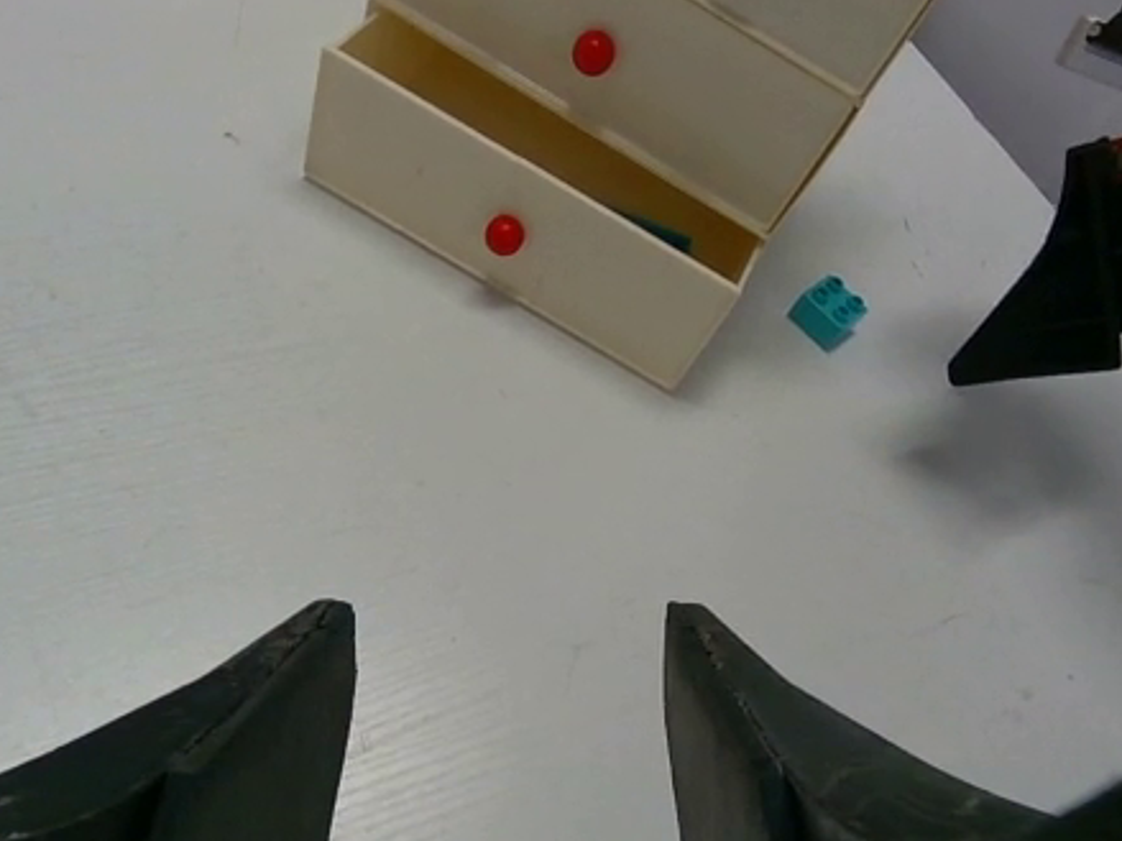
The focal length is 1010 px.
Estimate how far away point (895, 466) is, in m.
0.55
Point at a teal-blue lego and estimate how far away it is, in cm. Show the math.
Position in the image: (829, 310)
Opposite edges: (807, 334), (851, 291)
Size in pixels = sqrt((851 - 807)**2 + (334 - 291)**2) = 62 px
True size ~ 3.6 cm
Depth = focal length * true size / size in pixels = 1010 * 3.6 / 62 = 58.6 cm
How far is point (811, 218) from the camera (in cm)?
64.8
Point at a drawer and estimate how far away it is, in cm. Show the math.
Position in the image: (425, 141)
Opposite edges: (320, 77), (721, 318)
Size in pixels = sqrt((721 - 320)**2 + (318 - 77)**2) = 468 px
True size ~ 22.0 cm
Depth = focal length * true size / size in pixels = 1010 * 22.0 / 468 = 47.5 cm
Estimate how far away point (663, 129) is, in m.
0.47
